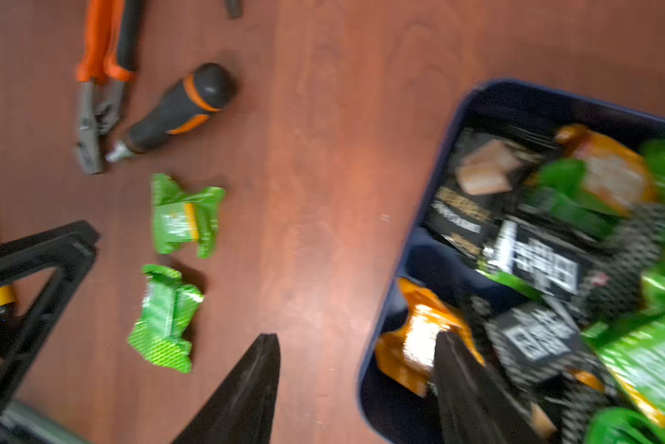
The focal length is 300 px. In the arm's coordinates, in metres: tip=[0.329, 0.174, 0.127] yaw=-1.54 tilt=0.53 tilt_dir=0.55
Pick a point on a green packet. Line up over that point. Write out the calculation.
Green packet: at (185, 214)
Going straight down, the gripper lands at: (409, 259)
Offset right in the image ≈ -0.181 m
Offset up in the image ≈ 0.025 m
Image right, in the arm's axes = (cos(yaw), sin(yaw)) = (cos(-1.54), sin(-1.54)) = (0.031, -1.000)
Image up, in the arm's axes = (-sin(yaw), cos(yaw)) = (1.000, 0.031)
Move = offset right · image right + offset up · image up = -0.181 · (0.031, -1.000) + 0.025 · (1.000, 0.031) = (0.019, 0.182) m
New position = tip + move = (0.329, 0.174) + (0.019, 0.182) = (0.348, 0.356) m
Distance to move = √(0.019² + 0.182²) = 0.183 m
Lined up already (within 0.02 m)? 0.183 ≥ 0.02, so no
